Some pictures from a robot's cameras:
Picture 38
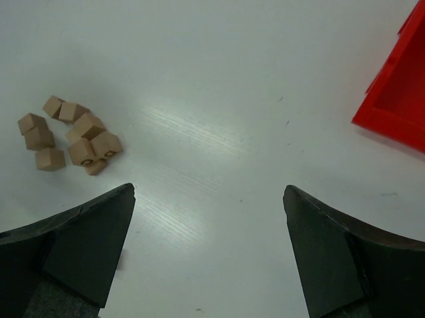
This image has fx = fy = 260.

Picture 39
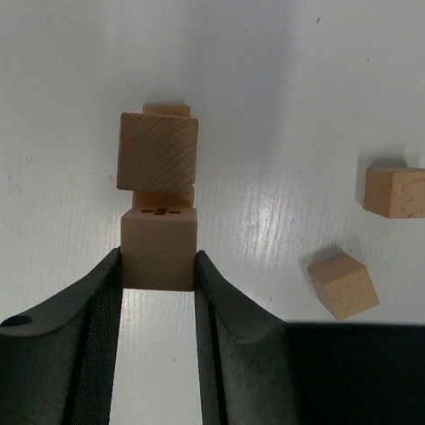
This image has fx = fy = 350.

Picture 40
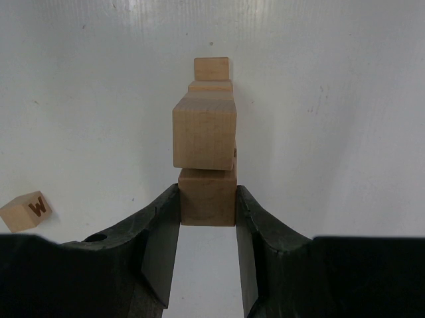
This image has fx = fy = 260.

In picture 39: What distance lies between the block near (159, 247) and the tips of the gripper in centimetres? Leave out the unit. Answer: 1.2
